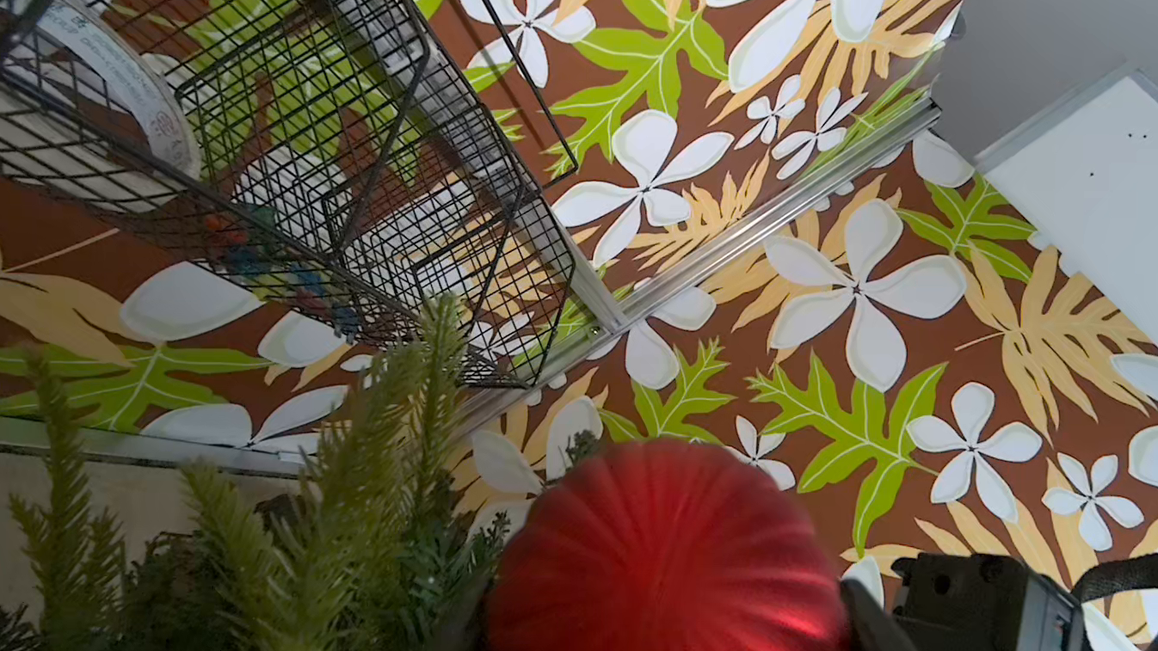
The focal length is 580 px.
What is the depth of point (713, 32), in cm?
50.8
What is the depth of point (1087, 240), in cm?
77.6
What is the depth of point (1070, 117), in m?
0.842
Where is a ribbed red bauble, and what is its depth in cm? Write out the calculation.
Pixel: (665, 617)
Edges: (486, 625), (847, 625)
Apparent span = 847 − 486 = 361 px
Real span ≈ 4.7 cm
Distance from the camera = focal length × real span / apparent span = 580 × 4.7 / 361 = 7.6 cm
